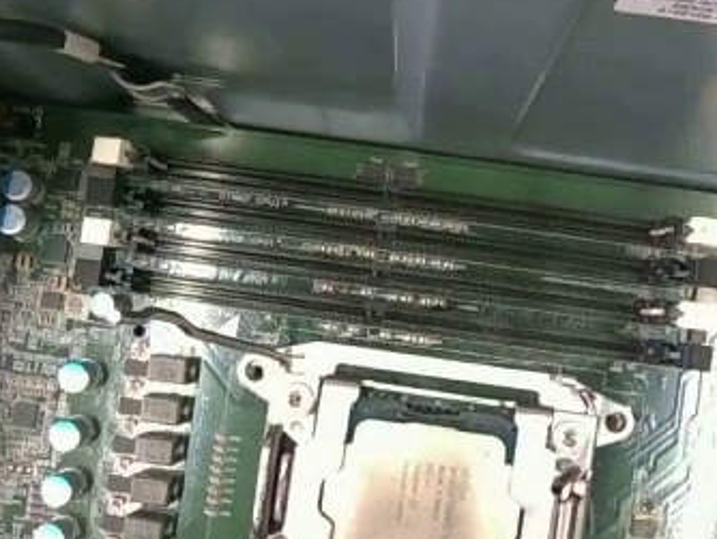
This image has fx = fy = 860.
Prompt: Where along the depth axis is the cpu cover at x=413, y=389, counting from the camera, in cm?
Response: 21.5 cm

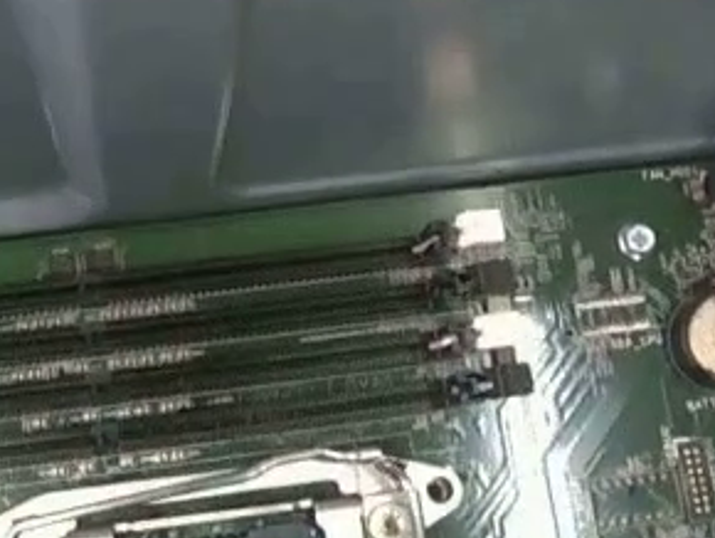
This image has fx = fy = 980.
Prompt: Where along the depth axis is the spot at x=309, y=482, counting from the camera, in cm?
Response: 19.4 cm

